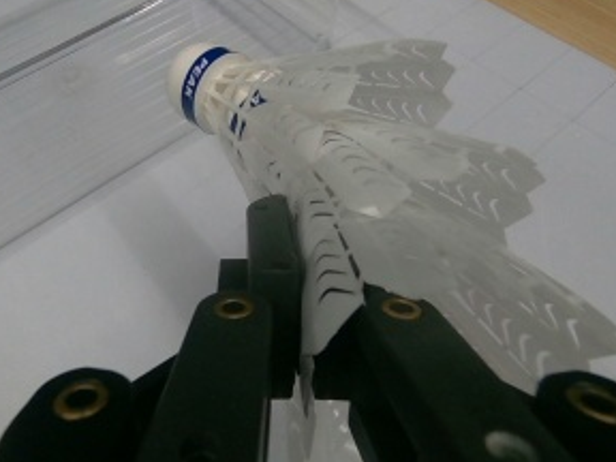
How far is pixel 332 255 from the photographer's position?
8.7cm

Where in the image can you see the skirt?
(398, 193)

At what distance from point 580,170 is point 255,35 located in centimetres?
18.2

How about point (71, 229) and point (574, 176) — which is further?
point (574, 176)

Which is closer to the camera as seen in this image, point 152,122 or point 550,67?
point 152,122

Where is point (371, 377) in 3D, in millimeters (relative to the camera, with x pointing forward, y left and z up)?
(72, -9, -22)

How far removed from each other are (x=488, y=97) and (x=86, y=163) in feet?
0.68

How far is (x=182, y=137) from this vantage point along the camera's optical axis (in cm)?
22.6

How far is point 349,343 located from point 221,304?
0.89 inches

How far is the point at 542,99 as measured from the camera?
0.832 feet

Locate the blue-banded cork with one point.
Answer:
[197,84]

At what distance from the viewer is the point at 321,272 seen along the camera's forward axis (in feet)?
0.27

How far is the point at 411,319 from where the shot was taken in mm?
74

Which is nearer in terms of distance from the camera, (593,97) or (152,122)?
(152,122)

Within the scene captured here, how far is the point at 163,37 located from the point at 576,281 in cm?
24.1

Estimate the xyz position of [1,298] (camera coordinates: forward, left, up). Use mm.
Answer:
(178, 127, -28)

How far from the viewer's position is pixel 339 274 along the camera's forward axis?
8.2 cm

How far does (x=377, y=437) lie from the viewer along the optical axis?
6.9 centimetres

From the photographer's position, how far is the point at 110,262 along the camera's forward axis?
0.623ft
